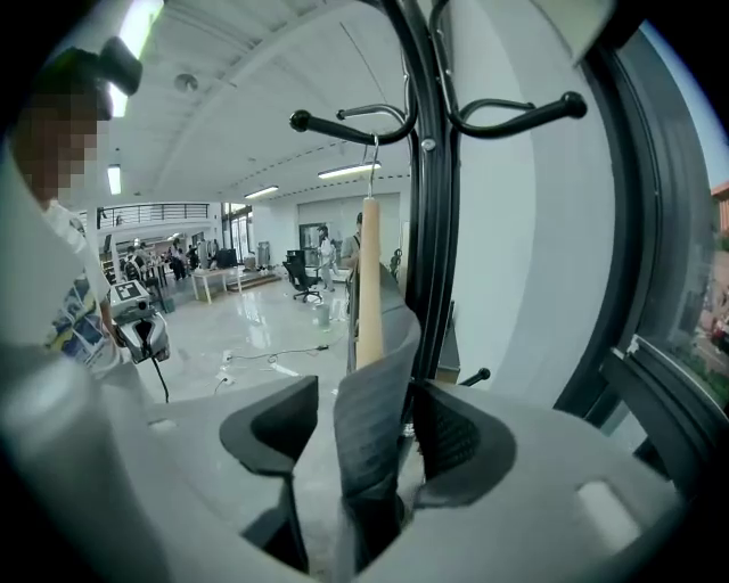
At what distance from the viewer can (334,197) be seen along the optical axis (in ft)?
13.83

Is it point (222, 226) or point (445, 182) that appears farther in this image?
point (222, 226)

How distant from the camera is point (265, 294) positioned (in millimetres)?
3856

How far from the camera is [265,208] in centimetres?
477.0

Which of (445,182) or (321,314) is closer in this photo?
(445,182)

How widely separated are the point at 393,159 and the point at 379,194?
1.05 m

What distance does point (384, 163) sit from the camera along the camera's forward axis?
3.02 meters

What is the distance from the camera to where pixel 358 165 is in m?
2.54

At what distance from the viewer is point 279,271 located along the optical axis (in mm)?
5149

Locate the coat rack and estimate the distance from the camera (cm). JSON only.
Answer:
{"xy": [427, 171], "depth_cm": 13.1}

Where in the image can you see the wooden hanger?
(369,285)

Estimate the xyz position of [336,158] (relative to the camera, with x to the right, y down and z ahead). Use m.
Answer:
(-0.550, -2.407, 2.645)

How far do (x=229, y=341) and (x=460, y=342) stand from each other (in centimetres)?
268.3

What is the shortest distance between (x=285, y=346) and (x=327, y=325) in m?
0.75

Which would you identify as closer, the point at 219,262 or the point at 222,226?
the point at 219,262

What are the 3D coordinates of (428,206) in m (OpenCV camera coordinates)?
(0.056, -0.077, 0.141)

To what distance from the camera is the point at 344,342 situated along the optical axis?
2159 millimetres

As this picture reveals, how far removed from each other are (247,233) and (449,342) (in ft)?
20.73

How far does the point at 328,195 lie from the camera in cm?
422.5
